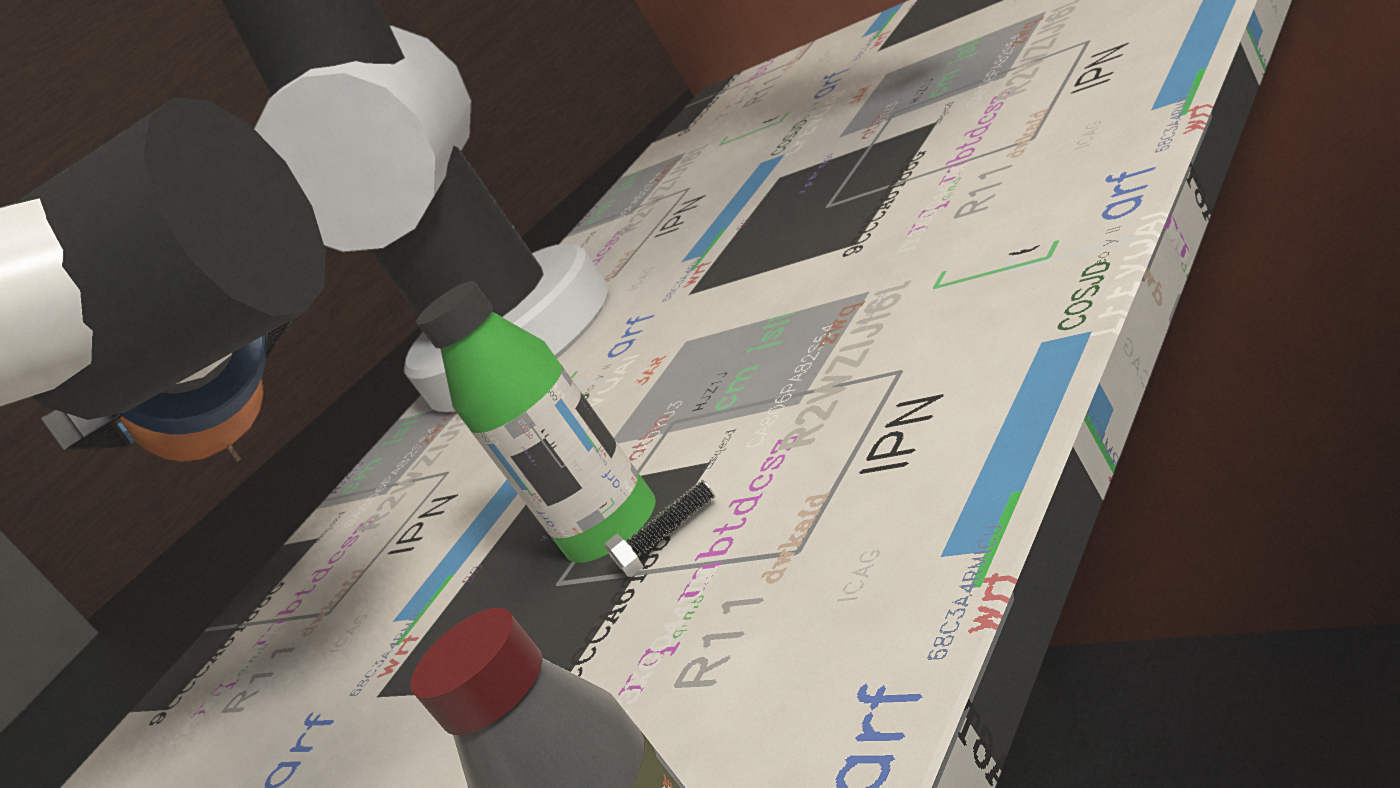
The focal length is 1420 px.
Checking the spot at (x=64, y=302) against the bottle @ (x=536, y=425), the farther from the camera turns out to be the bottle @ (x=536, y=425).
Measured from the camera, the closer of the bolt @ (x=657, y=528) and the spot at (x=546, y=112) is the bolt @ (x=657, y=528).
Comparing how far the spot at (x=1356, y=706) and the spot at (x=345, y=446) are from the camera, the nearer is the spot at (x=1356, y=706).
